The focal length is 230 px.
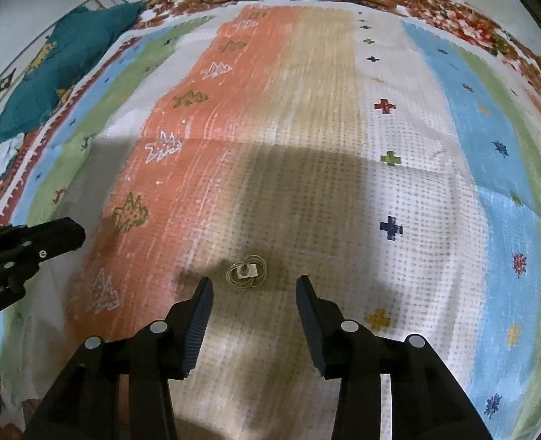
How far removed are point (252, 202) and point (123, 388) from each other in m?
0.162

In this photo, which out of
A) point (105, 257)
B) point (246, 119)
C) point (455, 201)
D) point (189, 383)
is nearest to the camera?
point (189, 383)

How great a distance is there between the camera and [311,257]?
5.24 inches

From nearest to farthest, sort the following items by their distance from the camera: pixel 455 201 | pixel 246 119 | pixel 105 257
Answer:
pixel 455 201, pixel 105 257, pixel 246 119

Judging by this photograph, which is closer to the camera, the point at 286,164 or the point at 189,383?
the point at 189,383

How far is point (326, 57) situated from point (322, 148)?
0.153 metres

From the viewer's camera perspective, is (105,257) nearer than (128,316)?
No

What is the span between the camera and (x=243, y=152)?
0.560 feet

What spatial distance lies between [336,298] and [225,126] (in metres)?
0.159

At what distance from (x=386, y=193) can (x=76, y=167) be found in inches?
12.76

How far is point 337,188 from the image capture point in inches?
5.83

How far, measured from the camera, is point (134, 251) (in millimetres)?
149

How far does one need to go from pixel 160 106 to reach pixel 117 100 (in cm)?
11.4

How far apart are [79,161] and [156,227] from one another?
0.580 feet

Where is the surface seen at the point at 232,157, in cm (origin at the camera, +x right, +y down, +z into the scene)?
(-2.9, -4.8, 17.0)

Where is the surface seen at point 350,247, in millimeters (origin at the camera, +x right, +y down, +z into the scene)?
(48, 16, 132)

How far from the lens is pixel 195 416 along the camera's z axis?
9.8 cm

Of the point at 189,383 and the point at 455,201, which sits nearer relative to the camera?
the point at 189,383

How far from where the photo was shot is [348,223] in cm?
13.8

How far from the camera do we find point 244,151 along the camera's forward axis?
6.75 inches

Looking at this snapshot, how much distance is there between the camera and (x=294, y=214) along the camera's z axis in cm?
14.5

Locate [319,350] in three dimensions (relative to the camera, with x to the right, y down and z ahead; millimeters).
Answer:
(18, 45, 70)

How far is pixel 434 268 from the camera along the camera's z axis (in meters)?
0.116
